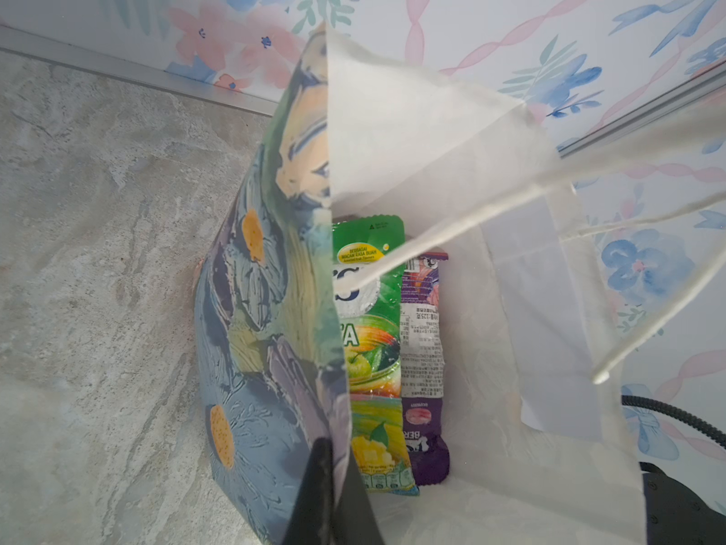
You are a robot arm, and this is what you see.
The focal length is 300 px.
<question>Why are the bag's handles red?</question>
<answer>The bag's handles are not red; they are white.</answer>
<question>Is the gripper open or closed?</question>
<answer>Closed or nearly closed</answer>
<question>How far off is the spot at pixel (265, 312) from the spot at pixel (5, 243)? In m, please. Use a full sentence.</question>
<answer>The distance from the spot at pixel (5, 243) to the spot at pixel (265, 312) is 0.269 metres.</answer>
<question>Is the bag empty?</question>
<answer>No, it isn't</answer>
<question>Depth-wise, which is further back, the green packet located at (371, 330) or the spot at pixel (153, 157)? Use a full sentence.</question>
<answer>From the camera's viewpoint, the farther of the green packet located at (371, 330) and the spot at pixel (153, 157) is the spot at pixel (153, 157).</answer>
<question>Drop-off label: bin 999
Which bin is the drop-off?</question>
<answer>The drop-off is bin 999.</answer>
